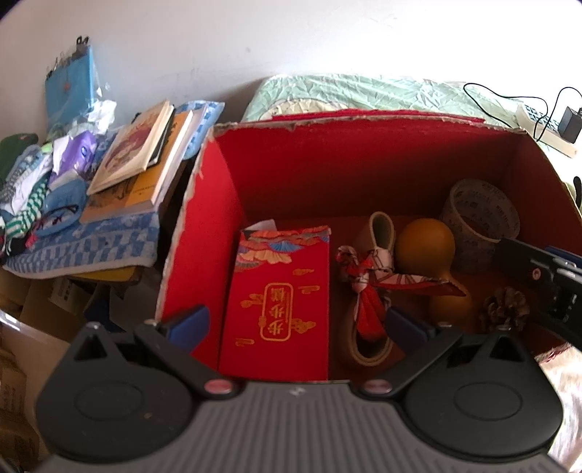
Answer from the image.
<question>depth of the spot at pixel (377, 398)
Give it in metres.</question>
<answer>0.056 m</answer>
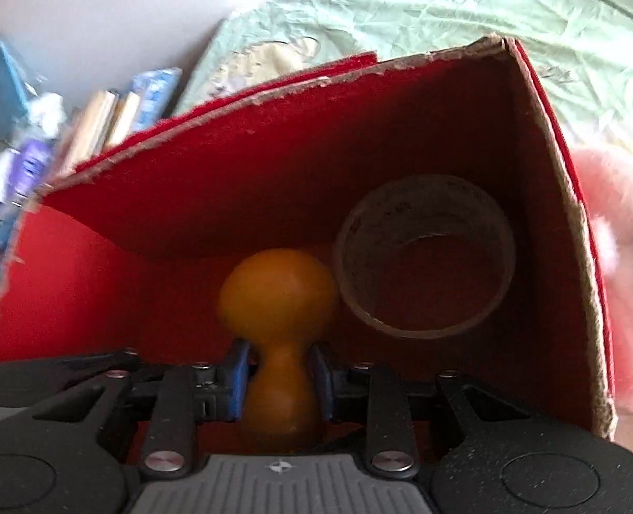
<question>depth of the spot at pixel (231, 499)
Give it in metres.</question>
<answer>0.047 m</answer>
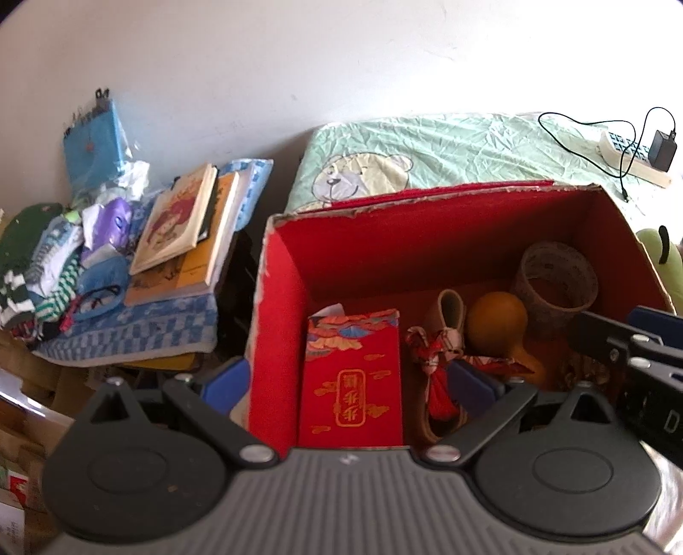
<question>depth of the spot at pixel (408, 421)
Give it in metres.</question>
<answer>0.240 m</answer>
